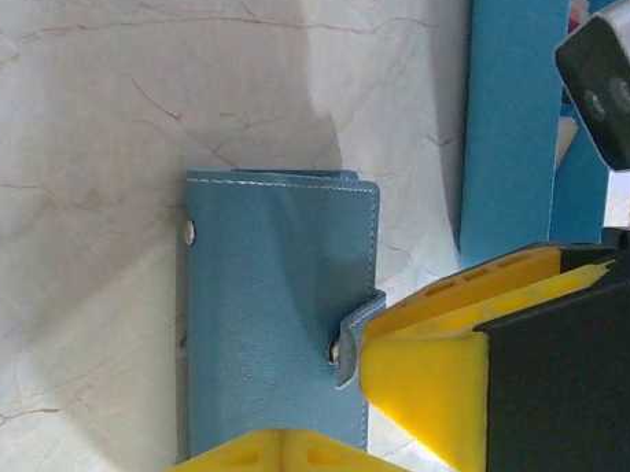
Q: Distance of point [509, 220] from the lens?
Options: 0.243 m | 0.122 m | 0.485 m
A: 0.243 m
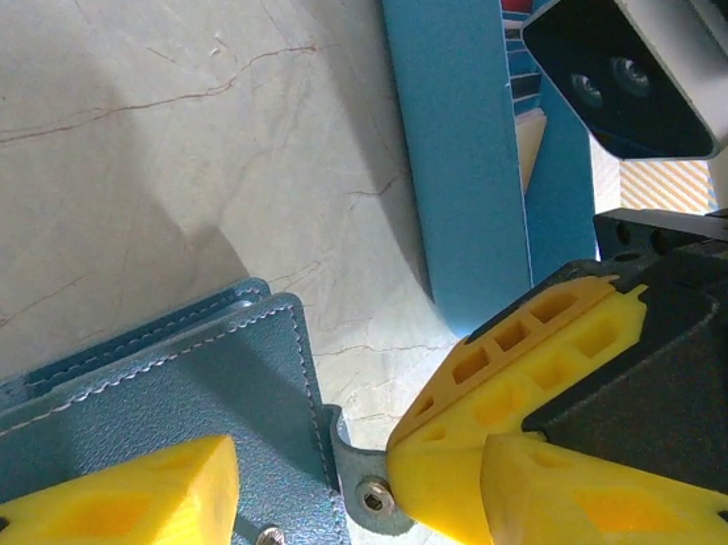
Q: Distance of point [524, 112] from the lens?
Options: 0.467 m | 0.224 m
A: 0.224 m
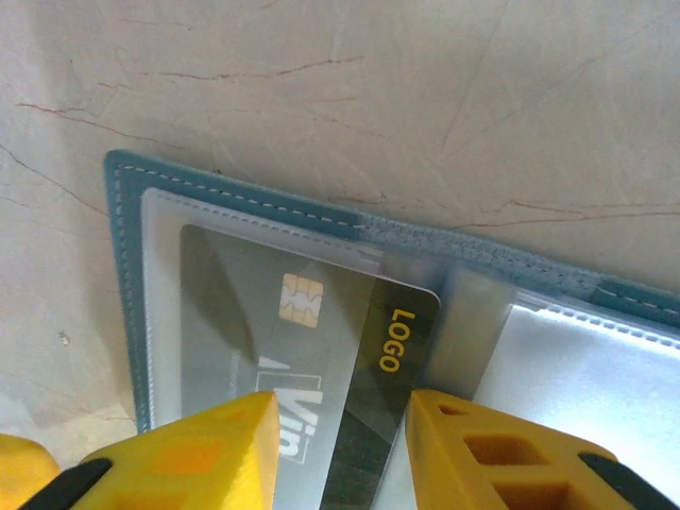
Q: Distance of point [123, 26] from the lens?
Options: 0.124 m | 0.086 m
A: 0.086 m
